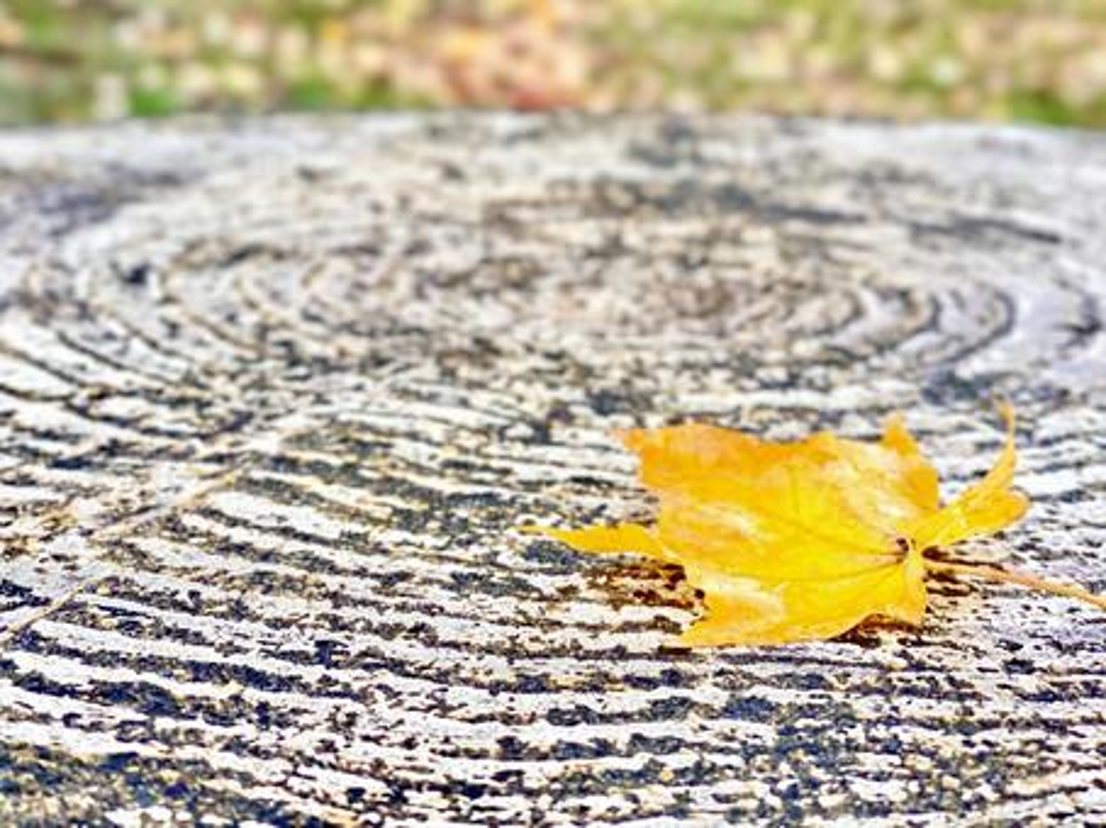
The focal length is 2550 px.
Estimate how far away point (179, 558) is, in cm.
48.2
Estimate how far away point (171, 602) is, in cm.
46.4
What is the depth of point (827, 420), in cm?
56.9
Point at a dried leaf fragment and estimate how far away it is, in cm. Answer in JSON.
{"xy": [805, 529], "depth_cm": 47.8}
